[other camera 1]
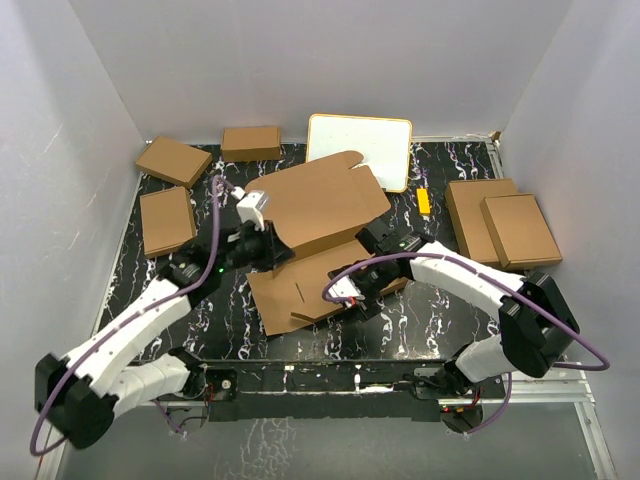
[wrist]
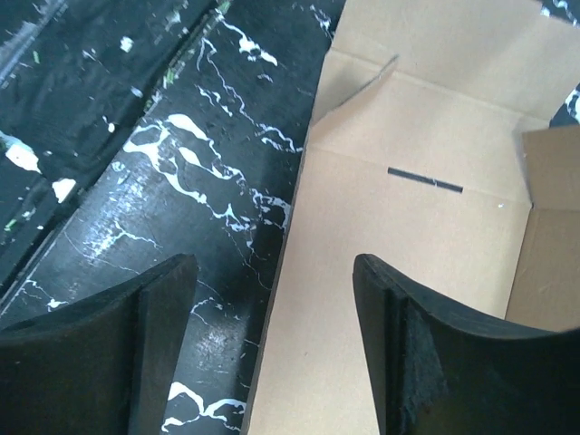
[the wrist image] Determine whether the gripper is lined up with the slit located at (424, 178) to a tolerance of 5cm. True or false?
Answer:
False.
